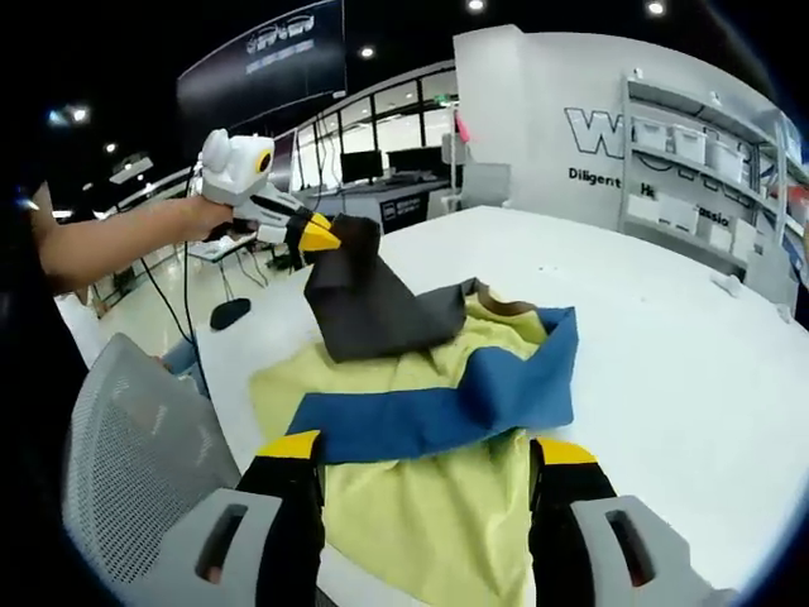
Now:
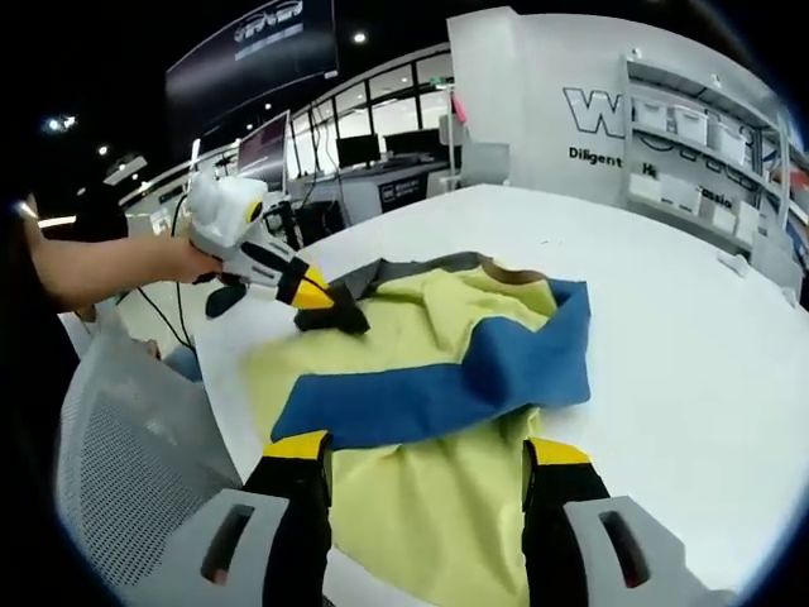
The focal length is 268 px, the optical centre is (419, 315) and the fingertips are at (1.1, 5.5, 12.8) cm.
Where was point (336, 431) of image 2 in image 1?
[338, 445]
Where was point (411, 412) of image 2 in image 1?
[409, 431]
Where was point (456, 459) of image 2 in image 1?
[450, 475]
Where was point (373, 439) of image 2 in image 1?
[373, 454]
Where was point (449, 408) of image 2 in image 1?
[444, 428]
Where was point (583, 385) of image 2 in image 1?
[567, 409]
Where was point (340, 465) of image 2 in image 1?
[342, 477]
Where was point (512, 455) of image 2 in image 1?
[501, 472]
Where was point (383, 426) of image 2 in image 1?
[383, 443]
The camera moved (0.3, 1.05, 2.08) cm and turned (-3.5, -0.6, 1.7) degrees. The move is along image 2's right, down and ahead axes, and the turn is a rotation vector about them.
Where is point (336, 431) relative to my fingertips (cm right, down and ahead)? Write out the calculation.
In image 1: (338, 445)
Lens distortion: too large to triangulate
Depth by eye ≈ 19.3 cm
Right of the camera ≈ -6.6 cm
Down from the camera ≈ 9.3 cm
Offset = (right, down, depth) − fingertips = (-6.6, 9.3, 19.3) − (1.1, 5.5, 12.8) = (-7.7, 3.8, 6.5) cm
Between the fingers? no
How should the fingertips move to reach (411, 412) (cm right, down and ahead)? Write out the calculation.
In image 1: (409, 431)
Lens distortion: small
Corrected for the turn = (409, 431) rotated by (3.5, 0.6, -1.7) degrees = (415, 412)
Parallax in x = 415 − 411 = 4 px, too small to triangulate
Depth by eye ≈ 19.5 cm
Right of the camera ≈ -0.6 cm
Down from the camera ≈ 7.4 cm
Offset = (right, down, depth) − fingertips = (-0.6, 7.4, 19.5) − (1.1, 5.5, 12.8) = (-1.7, 1.9, 6.7) cm
Between the fingers? no
